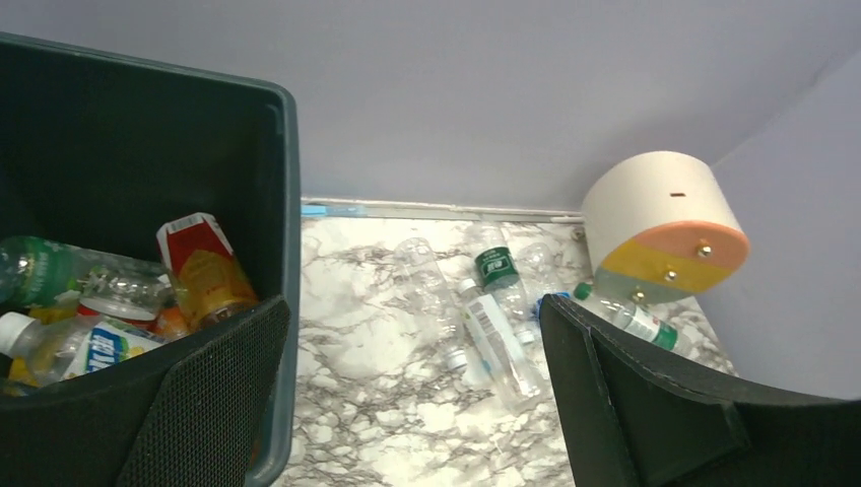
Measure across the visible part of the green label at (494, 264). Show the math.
Actual size ≈ 5.8 cm
Edges: (479, 270), (511, 259)
Size in the image = √((511 - 479)² + (270 - 259)²) = 34 px
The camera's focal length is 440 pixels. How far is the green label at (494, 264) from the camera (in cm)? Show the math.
Depth = focal length × actual size / size in the image = 440 × 5.8 / 34 = 75.1 cm
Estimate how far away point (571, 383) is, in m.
0.119
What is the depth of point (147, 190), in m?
0.434
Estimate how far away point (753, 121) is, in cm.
84.7
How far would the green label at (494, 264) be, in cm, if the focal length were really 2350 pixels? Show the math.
Depth = focal length × actual size / size in the image = 2350 × 5.8 / 34 = 400.9 cm
